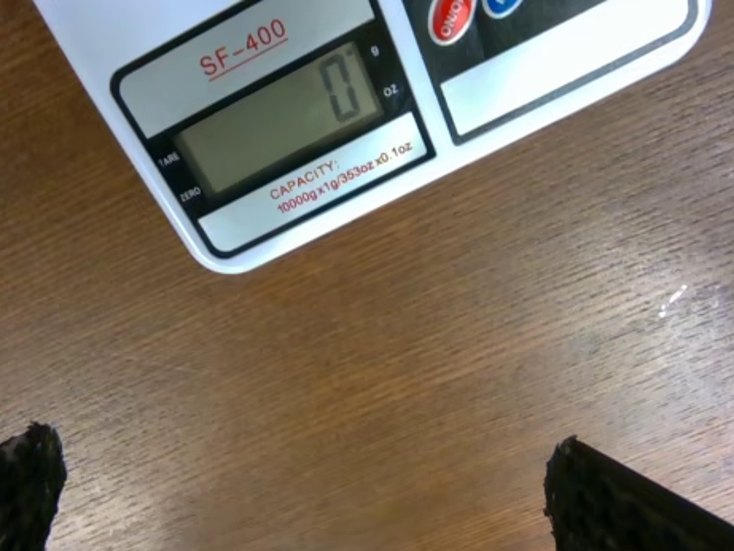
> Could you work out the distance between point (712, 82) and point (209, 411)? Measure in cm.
Approximately 19.1 centimeters
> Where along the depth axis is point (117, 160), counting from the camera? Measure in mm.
Approximately 148 millimeters
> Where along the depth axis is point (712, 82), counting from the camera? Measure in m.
Approximately 0.165 meters
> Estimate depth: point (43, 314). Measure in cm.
Approximately 16.0 centimeters
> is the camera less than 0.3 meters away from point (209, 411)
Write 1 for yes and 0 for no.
1
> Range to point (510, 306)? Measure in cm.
Approximately 18.0 centimeters
